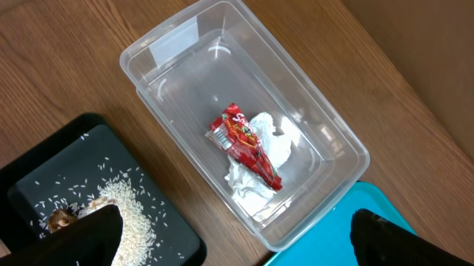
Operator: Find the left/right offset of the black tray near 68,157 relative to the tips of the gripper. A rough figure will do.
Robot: 10 inches left
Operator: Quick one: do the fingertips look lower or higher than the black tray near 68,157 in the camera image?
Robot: lower
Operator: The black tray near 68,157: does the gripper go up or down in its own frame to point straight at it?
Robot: down
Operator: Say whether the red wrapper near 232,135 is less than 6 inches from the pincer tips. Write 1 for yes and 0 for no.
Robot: 0
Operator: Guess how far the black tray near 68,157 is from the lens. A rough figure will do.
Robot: 14 inches
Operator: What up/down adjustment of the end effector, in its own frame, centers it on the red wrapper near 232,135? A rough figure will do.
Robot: 3 inches down
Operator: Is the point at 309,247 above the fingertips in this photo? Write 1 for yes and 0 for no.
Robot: 0
